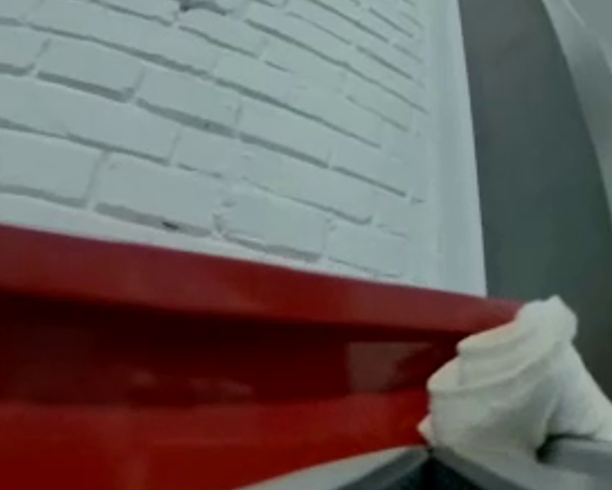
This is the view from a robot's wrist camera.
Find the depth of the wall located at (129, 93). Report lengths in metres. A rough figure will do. around 0.37 metres
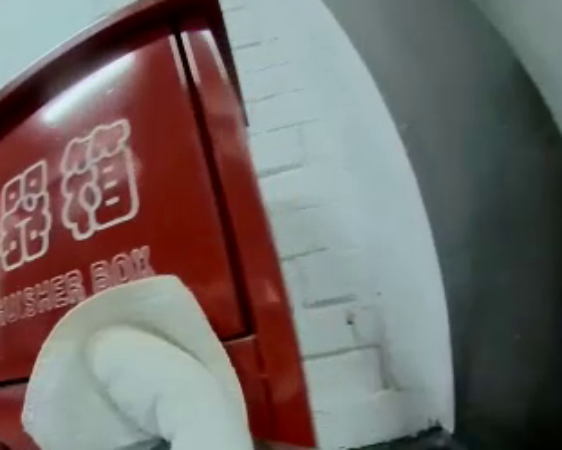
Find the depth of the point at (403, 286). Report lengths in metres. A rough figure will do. around 0.34 metres
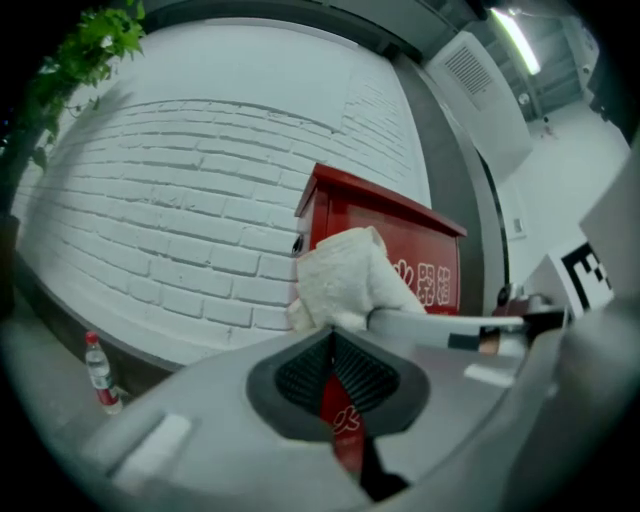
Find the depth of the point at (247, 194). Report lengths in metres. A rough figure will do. around 0.36 metres
